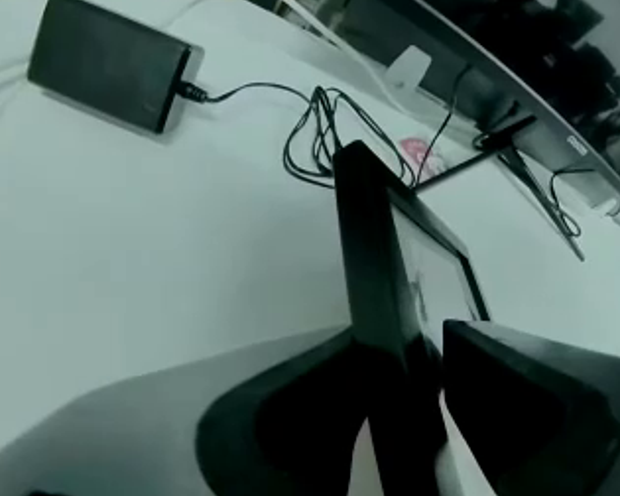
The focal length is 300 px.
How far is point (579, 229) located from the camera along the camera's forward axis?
0.376m

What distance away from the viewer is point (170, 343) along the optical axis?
0.403ft

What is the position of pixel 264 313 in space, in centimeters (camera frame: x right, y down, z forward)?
(-2.1, 3.1, 14.4)

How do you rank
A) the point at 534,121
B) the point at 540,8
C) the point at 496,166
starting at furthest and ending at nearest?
the point at 496,166, the point at 534,121, the point at 540,8

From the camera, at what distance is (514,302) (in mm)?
216

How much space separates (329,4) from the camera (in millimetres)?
262

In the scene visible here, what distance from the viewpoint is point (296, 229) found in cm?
17.2

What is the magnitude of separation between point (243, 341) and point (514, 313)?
0.208 meters

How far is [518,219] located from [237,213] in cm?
30.9

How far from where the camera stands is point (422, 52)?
0.904 feet

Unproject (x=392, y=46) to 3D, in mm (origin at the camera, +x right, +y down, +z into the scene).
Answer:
(85, -231, 280)

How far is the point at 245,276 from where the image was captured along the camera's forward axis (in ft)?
0.486

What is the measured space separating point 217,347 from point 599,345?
1.253 ft

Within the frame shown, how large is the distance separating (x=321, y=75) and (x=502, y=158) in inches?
10.73

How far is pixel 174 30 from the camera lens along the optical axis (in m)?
0.206

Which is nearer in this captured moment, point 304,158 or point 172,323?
point 172,323

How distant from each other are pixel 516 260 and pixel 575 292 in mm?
124

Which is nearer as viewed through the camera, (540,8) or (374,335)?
(374,335)

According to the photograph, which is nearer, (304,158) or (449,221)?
(304,158)

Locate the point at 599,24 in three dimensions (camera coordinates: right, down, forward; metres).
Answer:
(0.214, -0.167, 0.113)

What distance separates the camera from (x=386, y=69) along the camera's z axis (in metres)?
0.305

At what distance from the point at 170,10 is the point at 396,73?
249 millimetres

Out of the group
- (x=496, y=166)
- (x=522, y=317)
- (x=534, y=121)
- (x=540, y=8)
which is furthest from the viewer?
(x=496, y=166)
